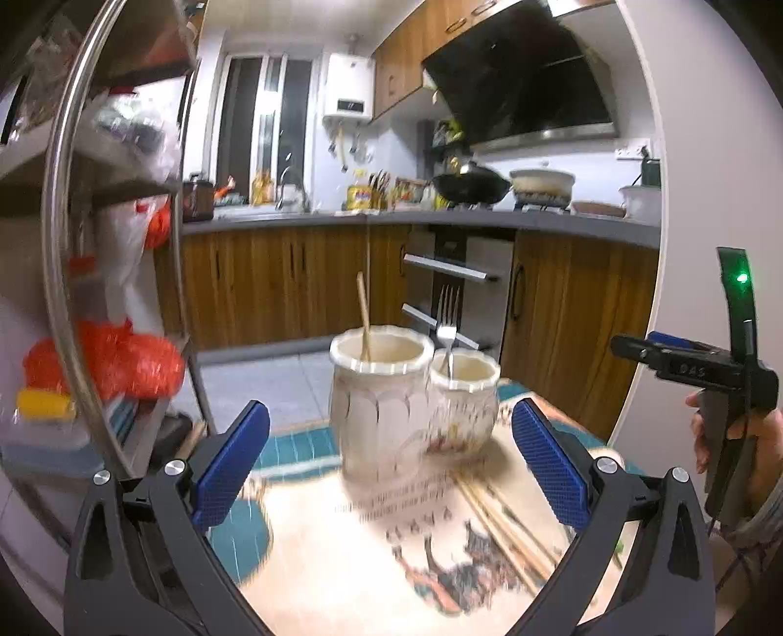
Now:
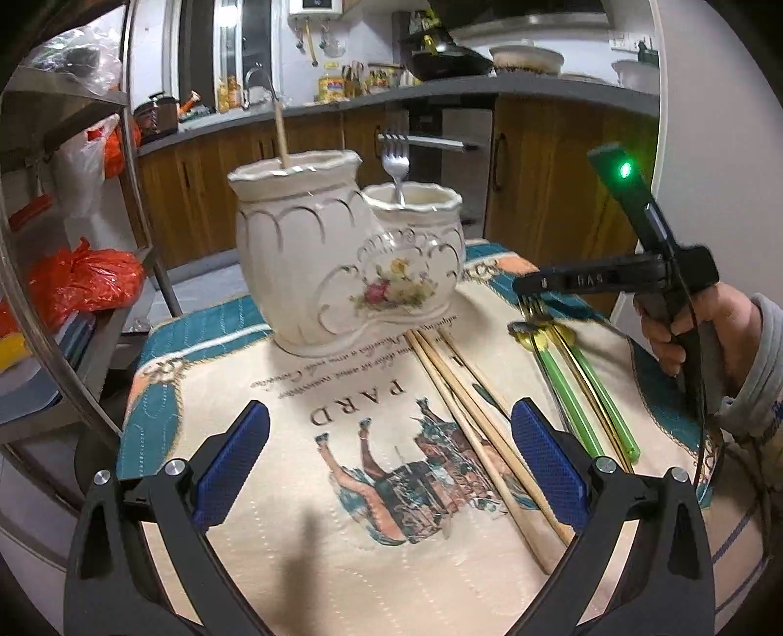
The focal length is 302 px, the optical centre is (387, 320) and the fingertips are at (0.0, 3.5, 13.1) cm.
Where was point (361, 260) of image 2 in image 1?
[430, 428]
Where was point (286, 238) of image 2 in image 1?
[382, 416]
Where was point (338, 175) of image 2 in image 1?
[420, 369]
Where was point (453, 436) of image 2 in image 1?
[490, 545]
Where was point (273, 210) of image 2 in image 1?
[374, 395]
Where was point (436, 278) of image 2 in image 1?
[478, 433]
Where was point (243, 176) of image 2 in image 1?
[348, 362]
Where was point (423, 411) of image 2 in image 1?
[468, 529]
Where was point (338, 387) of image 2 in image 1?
[404, 512]
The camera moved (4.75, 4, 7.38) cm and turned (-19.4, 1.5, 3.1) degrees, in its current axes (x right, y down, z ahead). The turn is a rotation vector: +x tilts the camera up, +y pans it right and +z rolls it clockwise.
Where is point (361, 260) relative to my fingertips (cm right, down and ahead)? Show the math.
Match in image 1: (430, 428)
Lens distortion: small
With the camera's turn undone = (430, 428) rotated by (19.4, -1.5, -3.1) degrees = (422, 319)
Shift in x = 422 - 361 = 61 px
Pixels from centre = 422 - 387 = 35 px
Depth = (focal length × move right - pixels from centre × move ahead) / shift = (302 × 4.75 - 35 × 7.38) / 61 = (1434.5 - 258.3) / 61 = 1176.2 / 61 = 19.3 cm
Right of the camera = (x - centre x) × depth / focal length = (361 - 387) × 19.3 / 302 = -1.7 cm
Down from the camera = (y - centre y) × depth / focal length = (260 - 320) × 19.3 / 302 = -3.8 cm
From the fingertips = (right, down, depth) - fingertips = (-1.7, -3.8, 19.3) - (0.0, 3.5, 13.1) = (-1.7, -7.3, 6.2) cm
Would the fingertips close on that exact spot? no
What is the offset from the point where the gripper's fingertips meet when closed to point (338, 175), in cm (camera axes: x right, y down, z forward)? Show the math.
Match in image 1: (420, 369)
Lens distortion: too large to triangulate
Estimated depth ≈ 15.3 cm
Right of the camera ≈ -2.8 cm
Down from the camera ≈ -8.1 cm
From the fingertips = (right, down, depth) - fingertips = (-2.8, -8.1, 15.3) - (0.0, 3.5, 13.1) = (-2.8, -11.6, 2.2) cm
Would the fingertips close on that exact spot? no
